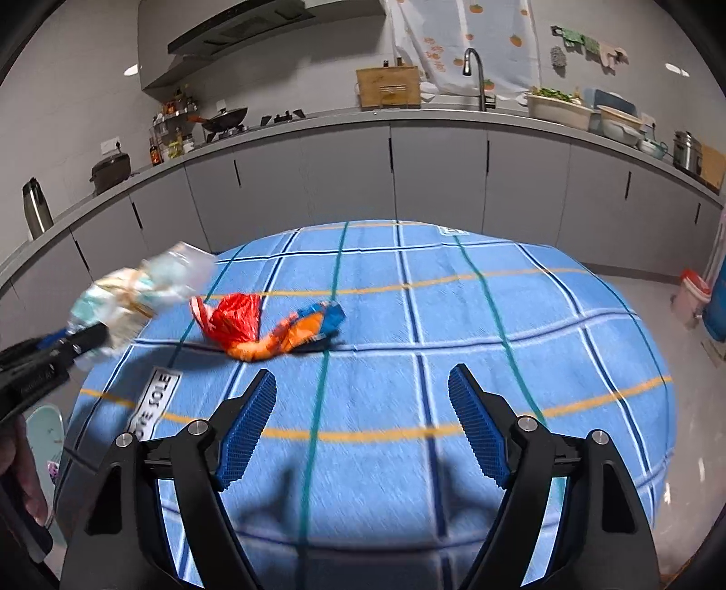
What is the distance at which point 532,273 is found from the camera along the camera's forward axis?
259 millimetres

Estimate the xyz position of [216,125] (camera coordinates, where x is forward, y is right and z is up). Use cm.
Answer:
(130.2, -86.6, 104.5)

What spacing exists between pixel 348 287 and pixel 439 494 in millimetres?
219

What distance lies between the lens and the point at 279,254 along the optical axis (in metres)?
0.367

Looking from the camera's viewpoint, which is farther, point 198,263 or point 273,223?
point 273,223

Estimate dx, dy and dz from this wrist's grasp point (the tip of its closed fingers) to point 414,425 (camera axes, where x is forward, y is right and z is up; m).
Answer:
(0.038, 0.035, -0.047)

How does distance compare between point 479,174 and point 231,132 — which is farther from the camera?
point 231,132

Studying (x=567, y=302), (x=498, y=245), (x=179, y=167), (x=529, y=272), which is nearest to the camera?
(x=567, y=302)

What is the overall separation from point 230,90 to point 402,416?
2.266 metres

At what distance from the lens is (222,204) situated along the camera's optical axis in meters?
1.458

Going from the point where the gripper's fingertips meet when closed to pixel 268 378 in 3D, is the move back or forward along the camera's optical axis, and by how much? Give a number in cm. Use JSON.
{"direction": "back", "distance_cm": 2.7}

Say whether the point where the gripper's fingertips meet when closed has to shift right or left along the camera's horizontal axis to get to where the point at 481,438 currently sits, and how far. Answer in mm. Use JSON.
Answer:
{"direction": "right", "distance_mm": 37}

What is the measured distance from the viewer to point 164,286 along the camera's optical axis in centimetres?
16.6

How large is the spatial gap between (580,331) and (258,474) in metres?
0.277

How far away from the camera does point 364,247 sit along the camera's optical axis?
36.1 cm

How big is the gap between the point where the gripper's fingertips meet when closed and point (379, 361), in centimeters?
9.1

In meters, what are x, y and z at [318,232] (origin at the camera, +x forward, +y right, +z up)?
(0.407, -0.060, 0.096)

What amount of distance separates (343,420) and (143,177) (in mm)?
1598

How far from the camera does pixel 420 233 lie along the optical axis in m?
0.376

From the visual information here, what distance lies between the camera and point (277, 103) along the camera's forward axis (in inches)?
59.46

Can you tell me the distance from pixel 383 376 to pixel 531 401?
4.45 inches

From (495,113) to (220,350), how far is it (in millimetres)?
1252

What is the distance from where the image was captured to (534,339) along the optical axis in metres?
0.200

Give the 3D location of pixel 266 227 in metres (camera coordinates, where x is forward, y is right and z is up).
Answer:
(1.503, -0.528, 0.396)

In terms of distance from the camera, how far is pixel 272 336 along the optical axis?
0.230 m

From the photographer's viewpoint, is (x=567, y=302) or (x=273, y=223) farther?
(x=273, y=223)

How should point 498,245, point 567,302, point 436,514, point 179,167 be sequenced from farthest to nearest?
point 179,167 > point 498,245 > point 567,302 > point 436,514
